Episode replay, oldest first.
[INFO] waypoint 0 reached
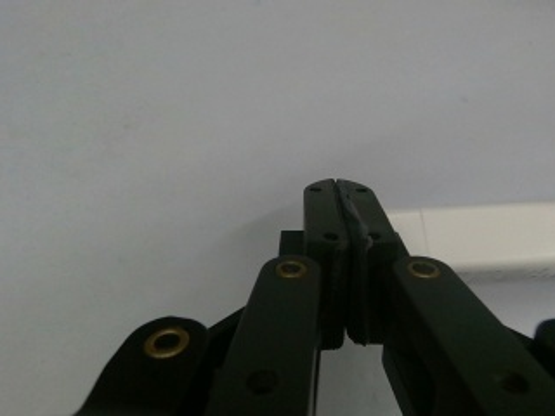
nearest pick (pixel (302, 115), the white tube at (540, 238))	The white tube at (540, 238).
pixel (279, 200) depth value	5 inches.
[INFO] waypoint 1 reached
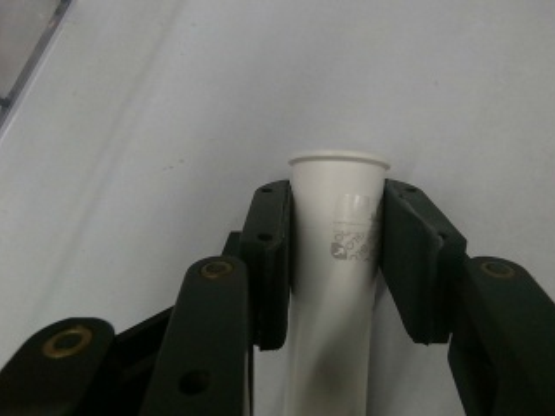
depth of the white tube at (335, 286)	4 inches.
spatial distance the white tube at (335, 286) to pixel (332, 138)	2 inches.
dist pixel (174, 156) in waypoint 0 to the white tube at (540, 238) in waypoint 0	5 inches.
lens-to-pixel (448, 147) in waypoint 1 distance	4 inches.
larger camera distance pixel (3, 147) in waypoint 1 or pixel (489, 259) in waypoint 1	Pixel (3, 147) in waypoint 1.
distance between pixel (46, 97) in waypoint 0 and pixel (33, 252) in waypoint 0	3 inches.
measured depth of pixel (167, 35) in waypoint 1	5 inches.
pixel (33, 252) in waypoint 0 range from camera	5 inches.
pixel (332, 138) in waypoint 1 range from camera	5 inches.
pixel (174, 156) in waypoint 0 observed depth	6 inches.
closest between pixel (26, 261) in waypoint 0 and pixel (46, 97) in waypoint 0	Pixel (26, 261) in waypoint 0.
